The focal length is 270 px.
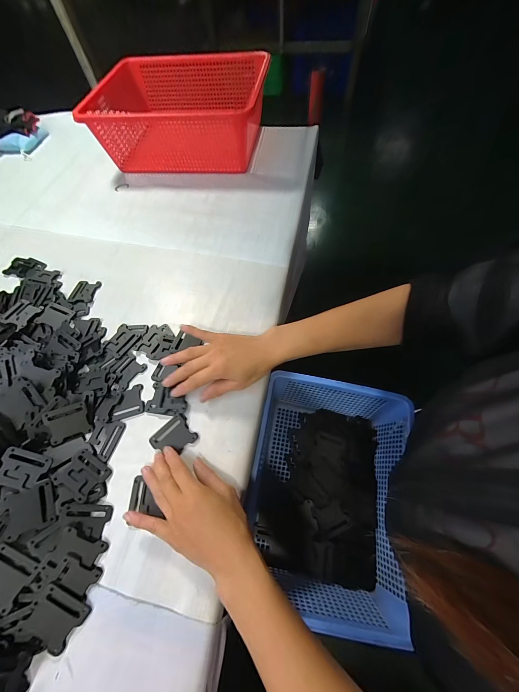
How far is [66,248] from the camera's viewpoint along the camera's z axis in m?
0.545

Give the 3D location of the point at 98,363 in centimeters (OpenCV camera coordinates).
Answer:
(-24.5, 2.6, 41.0)

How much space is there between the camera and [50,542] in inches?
11.40

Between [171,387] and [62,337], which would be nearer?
[171,387]

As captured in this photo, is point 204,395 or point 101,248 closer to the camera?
point 204,395

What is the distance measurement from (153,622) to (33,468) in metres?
0.214

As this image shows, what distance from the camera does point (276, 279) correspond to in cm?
47.7

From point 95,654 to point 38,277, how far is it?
0.546 meters

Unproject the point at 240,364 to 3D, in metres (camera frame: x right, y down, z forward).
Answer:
(-0.024, 0.024, 0.344)

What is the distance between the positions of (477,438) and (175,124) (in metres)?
0.690

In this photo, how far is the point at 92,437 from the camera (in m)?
0.358

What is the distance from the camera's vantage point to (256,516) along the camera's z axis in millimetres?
432

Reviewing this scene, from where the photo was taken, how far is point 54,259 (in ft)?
1.748

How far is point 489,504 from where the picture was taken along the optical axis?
0.173m

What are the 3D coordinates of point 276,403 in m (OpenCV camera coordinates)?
(0.033, 0.110, 0.513)

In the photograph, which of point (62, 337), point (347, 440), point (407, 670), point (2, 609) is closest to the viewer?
point (2, 609)

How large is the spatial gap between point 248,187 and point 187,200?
0.452 feet

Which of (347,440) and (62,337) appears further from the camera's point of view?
(347,440)

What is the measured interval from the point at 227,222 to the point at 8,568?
0.582 meters

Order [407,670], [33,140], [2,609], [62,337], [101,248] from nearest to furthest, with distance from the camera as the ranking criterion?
[2,609]
[407,670]
[62,337]
[101,248]
[33,140]

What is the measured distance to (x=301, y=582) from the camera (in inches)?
14.93

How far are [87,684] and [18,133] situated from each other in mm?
1118

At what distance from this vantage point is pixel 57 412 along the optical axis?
0.349 meters
